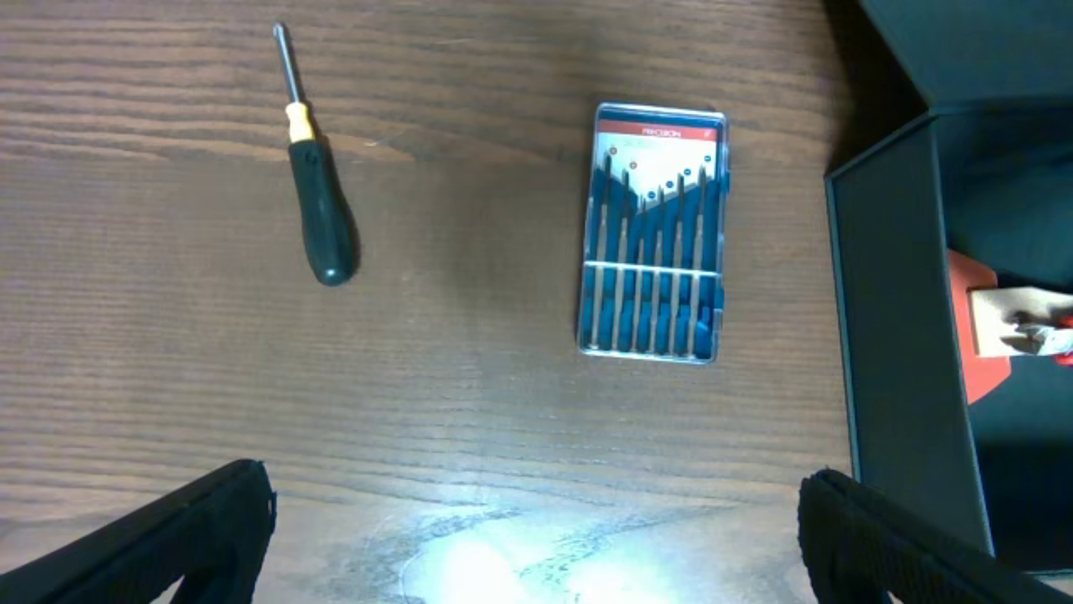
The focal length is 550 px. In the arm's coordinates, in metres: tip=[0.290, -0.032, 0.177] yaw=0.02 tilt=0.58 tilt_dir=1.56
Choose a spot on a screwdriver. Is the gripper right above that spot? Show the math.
Screwdriver: pixel (329, 235)
Spot straight below the gripper: (530, 414)
Gap right in the image ≈ -0.102 m
Gap up in the image ≈ 0.088 m
Image right, in the arm's axes = (cos(yaw), sin(yaw)) = (cos(0.02), sin(0.02)) = (1.000, 0.020)
Image up, in the arm's axes = (-sin(yaw), cos(yaw)) = (-0.020, 1.000)
Move = gap right × image right + gap up × image up = -0.102 × (1.000, 0.020) + 0.088 × (-0.020, 1.000) = (-0.104, 0.086) m
New position = tip + move = (0.290, -0.032) + (-0.104, 0.086) = (0.186, 0.054) m
Length of the move = √((-0.104)² + 0.086²) = 0.135 m
Lined up (within 0.02 m)? 0.135 ≥ 0.02, so no
